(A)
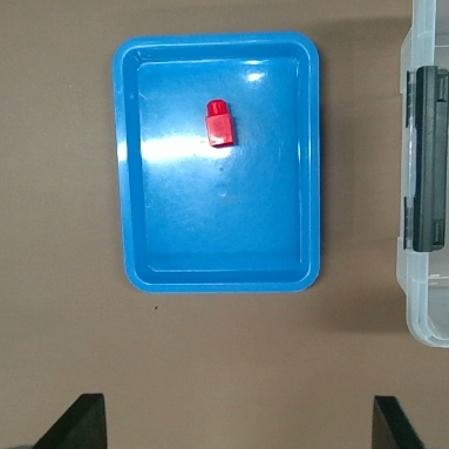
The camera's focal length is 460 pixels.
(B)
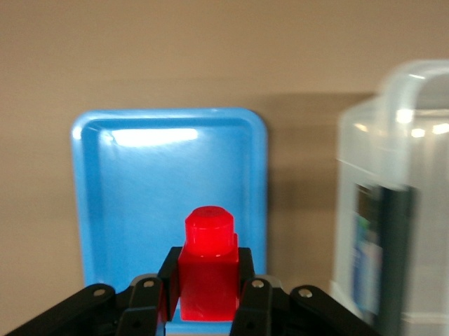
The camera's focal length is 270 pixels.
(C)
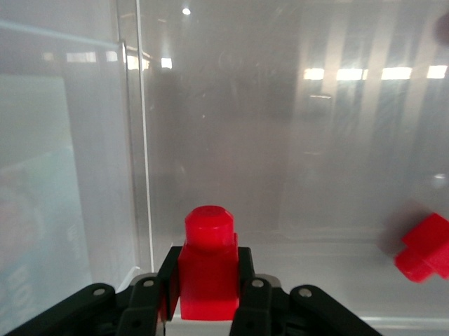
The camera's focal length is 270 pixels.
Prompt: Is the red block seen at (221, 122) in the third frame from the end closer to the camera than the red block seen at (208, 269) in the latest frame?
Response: No

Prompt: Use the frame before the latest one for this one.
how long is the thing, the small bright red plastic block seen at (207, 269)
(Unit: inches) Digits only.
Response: 2.4

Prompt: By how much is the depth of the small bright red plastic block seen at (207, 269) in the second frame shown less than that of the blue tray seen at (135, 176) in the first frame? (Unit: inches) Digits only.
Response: 18.5

